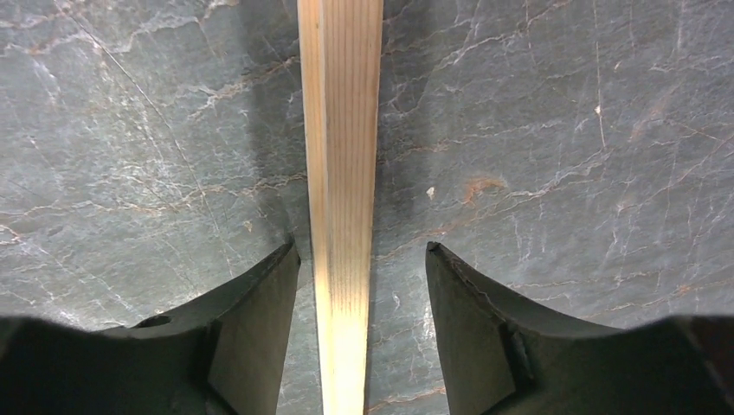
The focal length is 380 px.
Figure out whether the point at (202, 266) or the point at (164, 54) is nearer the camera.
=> I'd say the point at (164, 54).
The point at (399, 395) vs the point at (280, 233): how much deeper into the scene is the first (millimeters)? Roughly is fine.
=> Around 83 mm deeper.
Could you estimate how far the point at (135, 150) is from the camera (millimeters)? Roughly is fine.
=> Close to 118 mm.
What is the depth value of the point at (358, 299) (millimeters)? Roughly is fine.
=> It's roughly 156 mm from the lens.
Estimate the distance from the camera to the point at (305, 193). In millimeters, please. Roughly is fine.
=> I'd estimate 140 mm.
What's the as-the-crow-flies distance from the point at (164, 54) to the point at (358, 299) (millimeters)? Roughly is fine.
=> Roughly 111 mm.
